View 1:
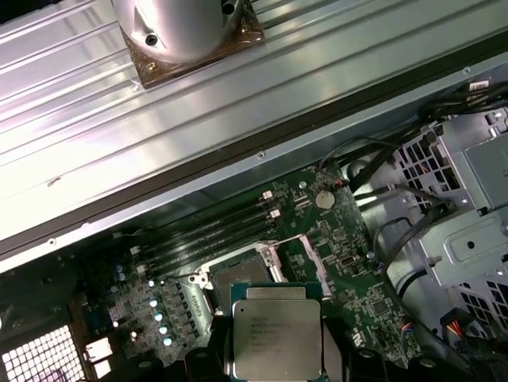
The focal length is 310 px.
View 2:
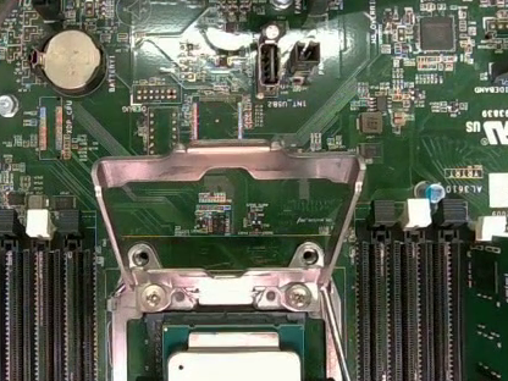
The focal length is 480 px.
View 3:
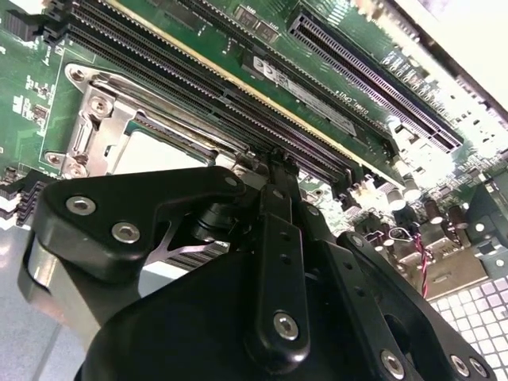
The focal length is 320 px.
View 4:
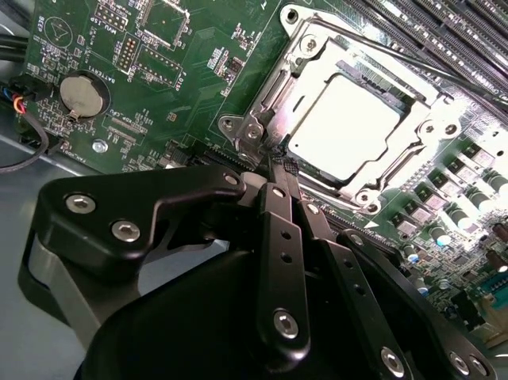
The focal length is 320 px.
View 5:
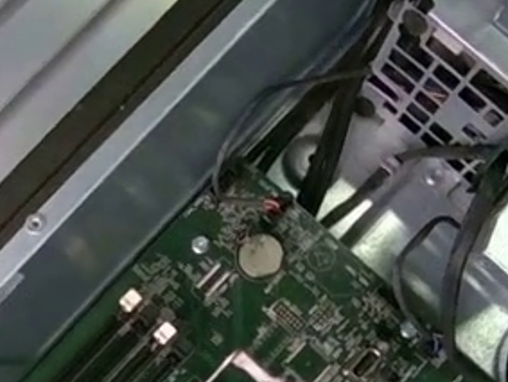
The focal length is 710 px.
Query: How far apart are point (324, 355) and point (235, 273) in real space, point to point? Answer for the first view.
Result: 19.8cm
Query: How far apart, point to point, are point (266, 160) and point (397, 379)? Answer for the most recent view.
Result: 11.9cm
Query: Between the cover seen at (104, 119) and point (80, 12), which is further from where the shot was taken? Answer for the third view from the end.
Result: The cover seen at (104, 119)
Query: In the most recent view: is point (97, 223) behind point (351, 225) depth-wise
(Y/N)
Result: N
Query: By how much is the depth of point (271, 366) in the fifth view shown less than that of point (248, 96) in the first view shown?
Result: 6.4cm
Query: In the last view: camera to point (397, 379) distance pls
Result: 31.1cm
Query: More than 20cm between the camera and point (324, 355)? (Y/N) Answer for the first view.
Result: N
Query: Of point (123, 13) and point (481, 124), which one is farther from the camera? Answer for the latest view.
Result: Point (123, 13)
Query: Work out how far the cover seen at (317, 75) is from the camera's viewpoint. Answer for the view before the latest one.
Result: 13.6cm
